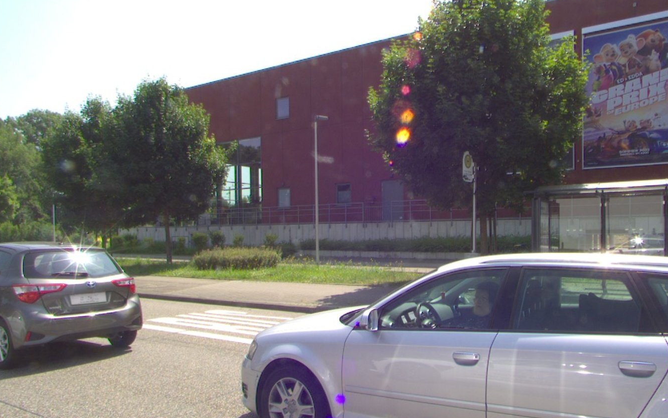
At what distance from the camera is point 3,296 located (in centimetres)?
618

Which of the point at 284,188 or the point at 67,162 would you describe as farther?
the point at 284,188

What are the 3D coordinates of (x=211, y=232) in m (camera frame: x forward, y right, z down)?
(30.81, -7.52, 1.42)

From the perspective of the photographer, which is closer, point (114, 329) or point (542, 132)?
point (114, 329)

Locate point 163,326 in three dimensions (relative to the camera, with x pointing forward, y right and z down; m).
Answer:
(9.00, -3.06, 2.05)

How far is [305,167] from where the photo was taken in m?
32.3

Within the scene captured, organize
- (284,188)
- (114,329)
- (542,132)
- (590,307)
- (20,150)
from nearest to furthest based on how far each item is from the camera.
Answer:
(590,307), (114,329), (542,132), (284,188), (20,150)

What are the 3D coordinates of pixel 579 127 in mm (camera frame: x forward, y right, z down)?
(12298, 6310, -2011)

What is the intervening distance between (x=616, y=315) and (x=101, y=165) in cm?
2270

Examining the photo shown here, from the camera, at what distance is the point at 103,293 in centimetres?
673

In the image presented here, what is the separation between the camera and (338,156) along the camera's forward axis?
3083cm

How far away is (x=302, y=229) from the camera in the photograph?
30.1 m

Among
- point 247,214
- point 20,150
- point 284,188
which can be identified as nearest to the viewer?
point 284,188

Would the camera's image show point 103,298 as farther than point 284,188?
No

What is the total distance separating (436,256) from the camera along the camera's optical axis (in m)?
23.4

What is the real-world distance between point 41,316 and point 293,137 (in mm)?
27633

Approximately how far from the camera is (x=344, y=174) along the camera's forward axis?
100ft

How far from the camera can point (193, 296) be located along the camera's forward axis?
13360mm

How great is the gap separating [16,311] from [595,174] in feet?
75.0

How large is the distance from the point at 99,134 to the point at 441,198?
1919 centimetres

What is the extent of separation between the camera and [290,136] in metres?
33.2

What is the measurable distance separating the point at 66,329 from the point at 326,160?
84.0 feet

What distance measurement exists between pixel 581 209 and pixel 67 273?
22.0m
